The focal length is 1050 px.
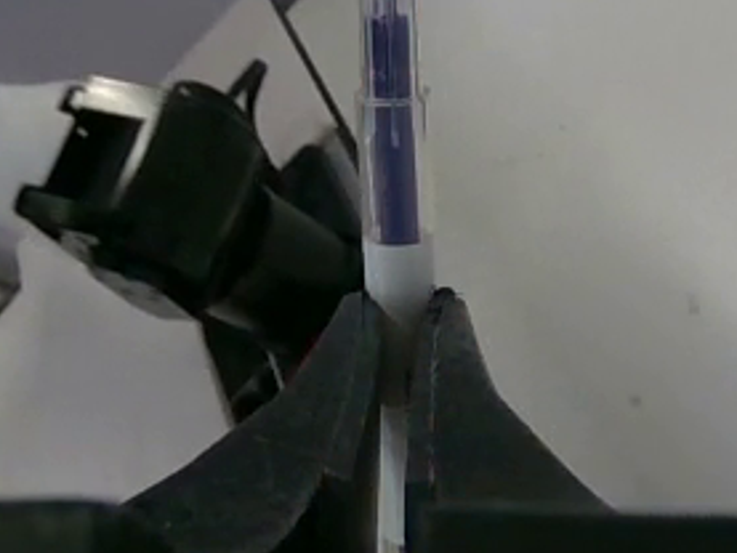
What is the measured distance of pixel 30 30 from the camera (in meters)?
0.686

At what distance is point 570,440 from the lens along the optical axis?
1.261 ft

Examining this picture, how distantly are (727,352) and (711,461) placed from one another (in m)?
0.038

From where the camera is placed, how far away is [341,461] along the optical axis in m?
0.090

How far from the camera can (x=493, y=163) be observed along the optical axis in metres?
0.477

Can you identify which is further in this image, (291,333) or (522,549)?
(291,333)

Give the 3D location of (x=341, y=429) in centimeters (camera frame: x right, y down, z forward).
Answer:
(-0.2, 1.4, 9.7)

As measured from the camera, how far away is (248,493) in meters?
0.083

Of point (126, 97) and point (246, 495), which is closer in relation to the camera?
point (246, 495)

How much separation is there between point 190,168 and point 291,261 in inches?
2.70

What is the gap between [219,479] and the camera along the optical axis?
0.281 ft

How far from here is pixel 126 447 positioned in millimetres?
589

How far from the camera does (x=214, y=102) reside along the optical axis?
0.426 meters

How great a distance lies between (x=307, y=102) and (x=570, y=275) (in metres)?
0.242

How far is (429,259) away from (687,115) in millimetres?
300

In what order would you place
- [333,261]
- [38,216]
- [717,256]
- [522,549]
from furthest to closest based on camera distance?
[333,261] → [38,216] → [717,256] → [522,549]

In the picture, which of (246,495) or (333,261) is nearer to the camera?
(246,495)

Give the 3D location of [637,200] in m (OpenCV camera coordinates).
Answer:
(0.107, -0.030, 0.407)

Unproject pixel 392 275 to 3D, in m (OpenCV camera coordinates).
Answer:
(0.003, 0.000, 0.137)

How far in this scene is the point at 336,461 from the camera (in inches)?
3.53

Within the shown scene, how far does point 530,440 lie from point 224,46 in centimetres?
63.8

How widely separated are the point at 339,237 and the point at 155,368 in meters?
0.164

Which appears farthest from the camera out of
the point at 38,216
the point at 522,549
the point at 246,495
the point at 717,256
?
the point at 38,216
